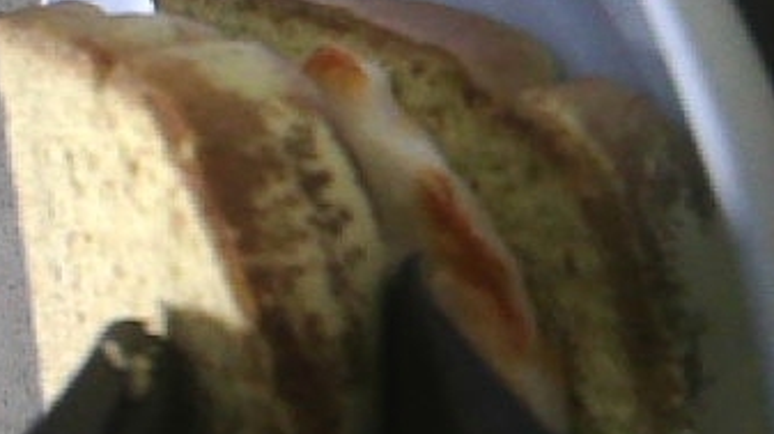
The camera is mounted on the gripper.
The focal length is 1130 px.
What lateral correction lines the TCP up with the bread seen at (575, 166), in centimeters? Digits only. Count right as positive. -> +3
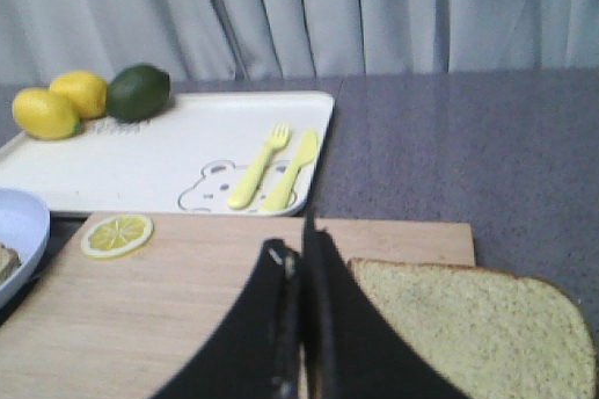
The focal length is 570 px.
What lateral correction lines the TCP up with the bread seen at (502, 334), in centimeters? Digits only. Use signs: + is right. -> +12
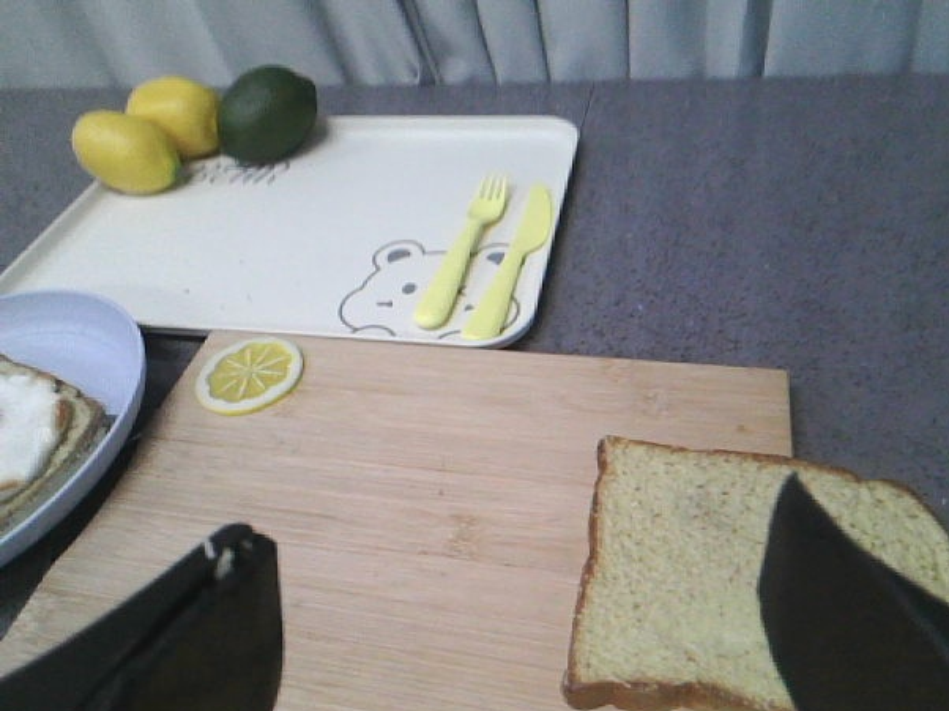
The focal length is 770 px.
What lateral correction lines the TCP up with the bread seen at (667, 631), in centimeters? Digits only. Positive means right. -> +6
